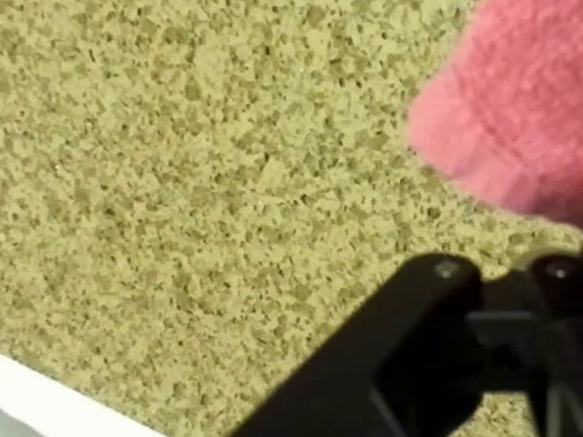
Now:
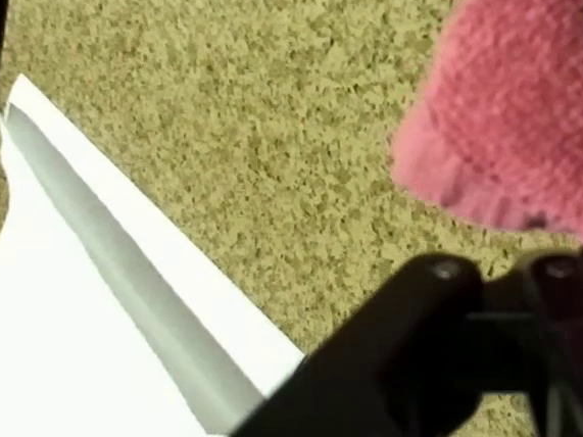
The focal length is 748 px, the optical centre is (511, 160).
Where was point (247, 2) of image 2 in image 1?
[150, 133]
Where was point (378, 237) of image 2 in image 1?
hidden
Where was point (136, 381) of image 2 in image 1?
out of view
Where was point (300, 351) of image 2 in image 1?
out of view
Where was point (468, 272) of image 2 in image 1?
on the gripper
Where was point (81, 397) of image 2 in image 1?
out of view
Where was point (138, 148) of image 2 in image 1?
[17, 320]
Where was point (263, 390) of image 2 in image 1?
out of view
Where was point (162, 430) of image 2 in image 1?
out of view
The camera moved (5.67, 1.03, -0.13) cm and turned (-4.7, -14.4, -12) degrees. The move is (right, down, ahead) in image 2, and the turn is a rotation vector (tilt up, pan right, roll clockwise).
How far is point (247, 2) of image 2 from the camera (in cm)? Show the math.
In image 1: (150, 133)
Lens distortion: small
With the camera's turn undone = (150, 133) rotated by (4.7, 14.4, 12) degrees = (376, 25)
Shift in x = 376 - 247 = 129 px
Pixels from centre = 376 - 511 = -135 px
Depth = (focal length * move right - pixels from centre * move ahead) / shift = (748 * 5.67 - (-135) * (-0.13)) / 129 = (4241.16 - 17.55) / 129 = 4223.61 / 129 = 32.7 cm
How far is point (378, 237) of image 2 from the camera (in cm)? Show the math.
In image 1: hidden, so can't triangulate
Estimated depth ≈ 30.4 cm
